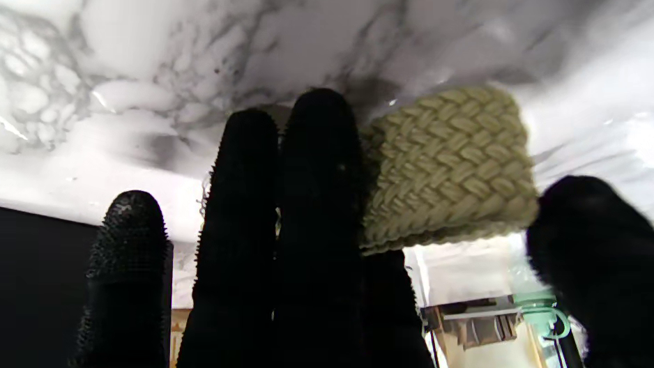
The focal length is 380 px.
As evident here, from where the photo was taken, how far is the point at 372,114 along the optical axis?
0.12 metres

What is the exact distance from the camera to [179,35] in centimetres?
8.3

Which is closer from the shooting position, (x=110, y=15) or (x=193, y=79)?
(x=110, y=15)

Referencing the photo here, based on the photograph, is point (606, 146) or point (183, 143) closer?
point (183, 143)

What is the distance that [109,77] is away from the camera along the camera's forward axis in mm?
92

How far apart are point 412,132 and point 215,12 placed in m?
0.05

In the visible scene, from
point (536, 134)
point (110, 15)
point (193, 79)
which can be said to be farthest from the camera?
point (536, 134)

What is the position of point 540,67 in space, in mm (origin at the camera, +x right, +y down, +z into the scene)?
(60, -33, 113)

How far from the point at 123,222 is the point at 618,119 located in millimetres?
173

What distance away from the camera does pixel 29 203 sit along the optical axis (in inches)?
6.09

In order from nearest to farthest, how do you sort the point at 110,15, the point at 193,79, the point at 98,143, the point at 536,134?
the point at 110,15
the point at 193,79
the point at 98,143
the point at 536,134

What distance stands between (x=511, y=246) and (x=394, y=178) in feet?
1.07

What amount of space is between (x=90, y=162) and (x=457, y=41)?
0.409ft

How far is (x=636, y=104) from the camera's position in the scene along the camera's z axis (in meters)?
0.14

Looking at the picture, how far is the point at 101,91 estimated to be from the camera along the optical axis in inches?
3.80

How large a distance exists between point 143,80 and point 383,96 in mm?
68

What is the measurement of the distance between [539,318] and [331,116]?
1.01 m

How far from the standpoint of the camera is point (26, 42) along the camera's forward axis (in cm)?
7.8

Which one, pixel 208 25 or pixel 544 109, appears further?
pixel 544 109

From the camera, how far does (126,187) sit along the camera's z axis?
15.2 cm

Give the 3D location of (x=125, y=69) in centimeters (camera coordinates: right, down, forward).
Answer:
(-5.0, -2.8, 9.0)

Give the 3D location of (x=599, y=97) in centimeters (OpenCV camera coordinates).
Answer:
(9.0, -2.9, 13.2)

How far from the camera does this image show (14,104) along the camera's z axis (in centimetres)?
9.6
